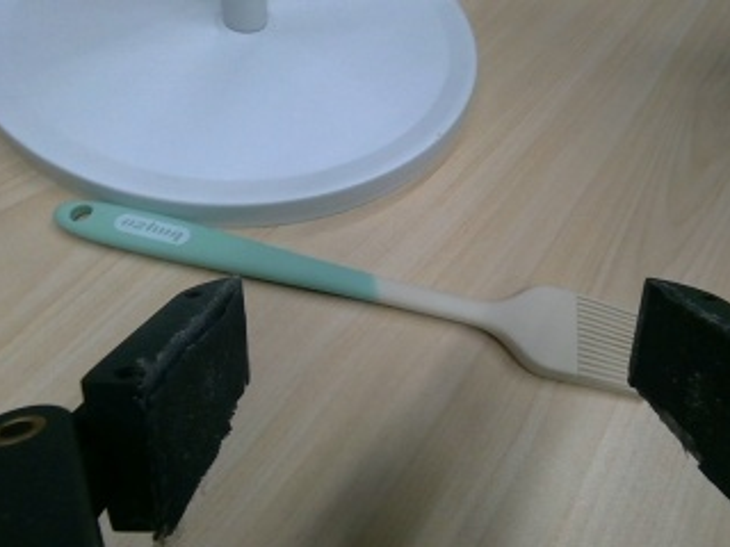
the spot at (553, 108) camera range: 23.0 cm.
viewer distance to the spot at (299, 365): 15.4 cm.
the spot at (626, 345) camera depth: 16.2 cm.
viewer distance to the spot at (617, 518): 13.9 cm.
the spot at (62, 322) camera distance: 15.5 cm.
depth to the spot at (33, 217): 17.2 cm.
